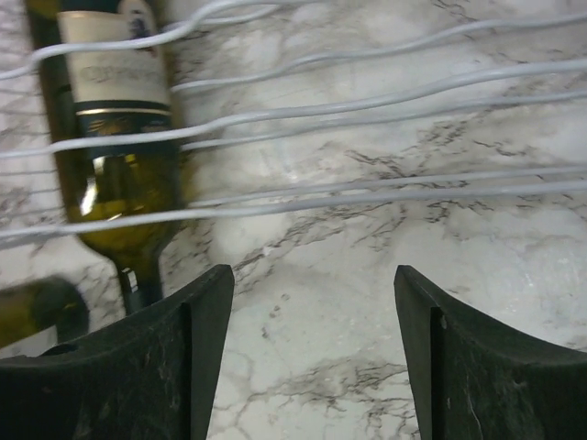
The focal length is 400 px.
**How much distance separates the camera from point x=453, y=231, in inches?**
9.6

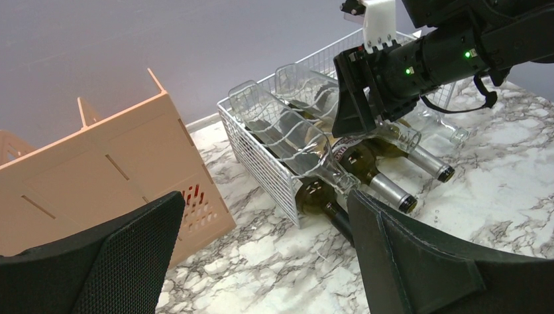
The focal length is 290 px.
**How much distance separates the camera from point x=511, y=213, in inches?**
16.9

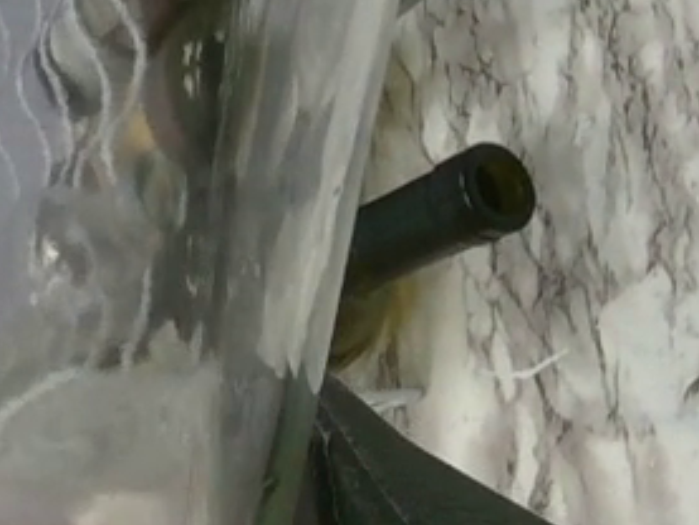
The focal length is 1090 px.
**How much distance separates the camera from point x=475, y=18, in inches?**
16.8

